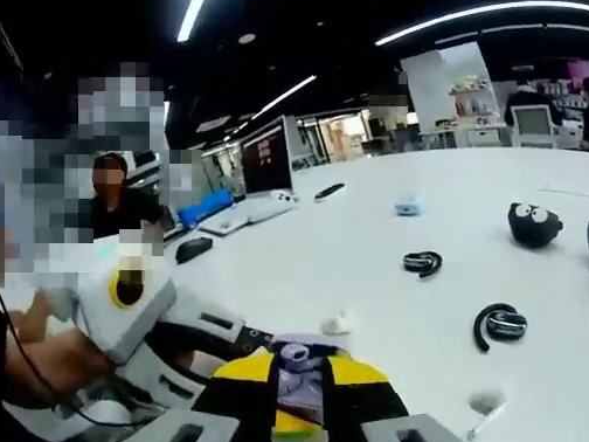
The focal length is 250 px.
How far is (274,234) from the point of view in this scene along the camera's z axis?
0.497 metres

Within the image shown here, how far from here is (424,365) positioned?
0.407ft

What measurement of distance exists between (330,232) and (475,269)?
0.820ft

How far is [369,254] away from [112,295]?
27.0cm

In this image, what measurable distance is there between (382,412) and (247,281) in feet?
0.961

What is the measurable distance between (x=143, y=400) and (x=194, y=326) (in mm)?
66

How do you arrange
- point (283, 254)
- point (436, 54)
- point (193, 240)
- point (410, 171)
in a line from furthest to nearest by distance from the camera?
1. point (436, 54)
2. point (410, 171)
3. point (193, 240)
4. point (283, 254)

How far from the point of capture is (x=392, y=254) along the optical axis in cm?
27.5

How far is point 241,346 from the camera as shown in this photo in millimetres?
140

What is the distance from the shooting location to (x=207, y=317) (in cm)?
15.7

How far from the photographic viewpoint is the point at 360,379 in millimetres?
77

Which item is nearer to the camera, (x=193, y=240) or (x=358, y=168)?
(x=193, y=240)

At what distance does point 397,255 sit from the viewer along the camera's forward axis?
0.268m

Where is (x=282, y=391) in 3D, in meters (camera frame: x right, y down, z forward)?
(-0.007, 0.089, 0.107)

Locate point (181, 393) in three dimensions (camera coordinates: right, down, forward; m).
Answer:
(-0.068, 0.099, 0.107)

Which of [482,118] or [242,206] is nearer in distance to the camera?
[242,206]

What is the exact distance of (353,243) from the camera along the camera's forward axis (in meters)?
0.338

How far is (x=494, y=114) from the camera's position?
93.36 inches

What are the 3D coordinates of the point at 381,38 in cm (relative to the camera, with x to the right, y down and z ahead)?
(143.1, -318.2, 317.9)

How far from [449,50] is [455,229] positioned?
414.6cm

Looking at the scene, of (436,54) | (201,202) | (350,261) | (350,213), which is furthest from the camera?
(436,54)

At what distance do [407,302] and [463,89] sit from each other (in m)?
3.987

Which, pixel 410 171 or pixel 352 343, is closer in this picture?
pixel 352 343
